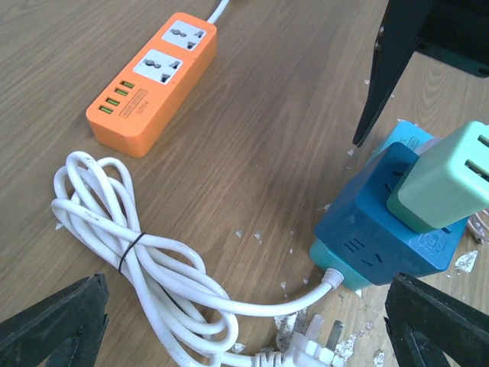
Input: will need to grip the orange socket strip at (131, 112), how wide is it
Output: 5.5 centimetres, roughly.
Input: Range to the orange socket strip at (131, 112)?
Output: Around 24.2 centimetres.
